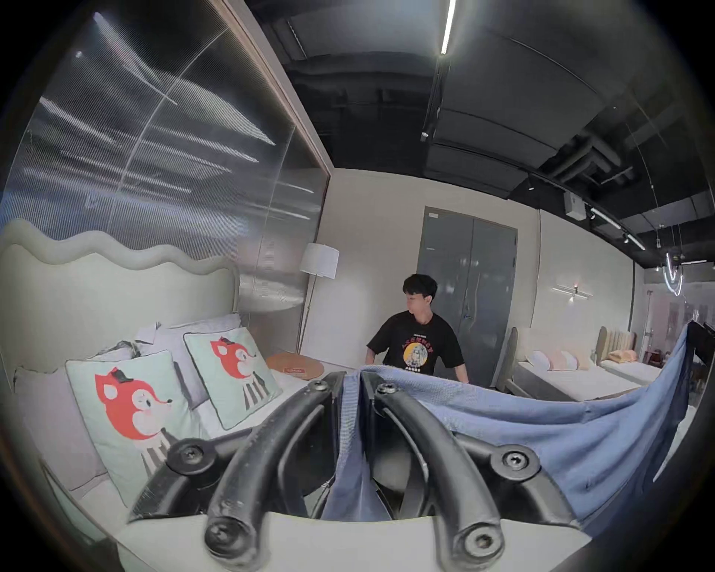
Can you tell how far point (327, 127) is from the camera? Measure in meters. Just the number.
2.87
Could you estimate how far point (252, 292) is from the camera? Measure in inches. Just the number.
62
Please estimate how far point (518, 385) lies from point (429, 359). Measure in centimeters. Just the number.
184
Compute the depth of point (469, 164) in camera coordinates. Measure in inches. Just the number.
81
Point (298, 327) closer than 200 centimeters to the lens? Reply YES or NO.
NO
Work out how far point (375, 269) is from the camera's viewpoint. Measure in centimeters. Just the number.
270
